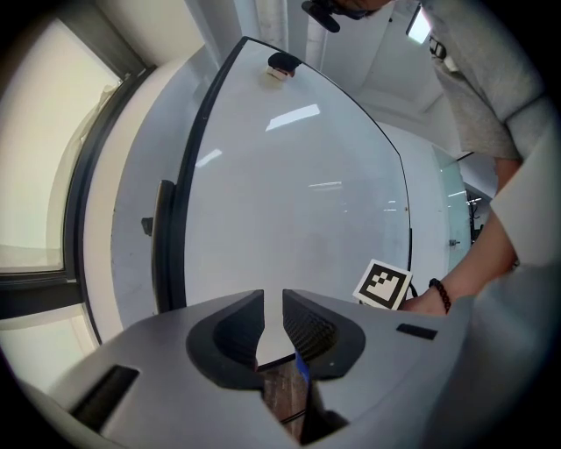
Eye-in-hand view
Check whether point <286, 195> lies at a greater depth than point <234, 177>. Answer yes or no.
Yes.

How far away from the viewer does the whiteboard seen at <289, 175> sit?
23.5 centimeters.

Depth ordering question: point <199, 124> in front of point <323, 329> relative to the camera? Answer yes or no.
No.

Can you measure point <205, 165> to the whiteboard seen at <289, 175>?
14.3 centimeters.

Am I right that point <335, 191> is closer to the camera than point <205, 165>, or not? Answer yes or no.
No.

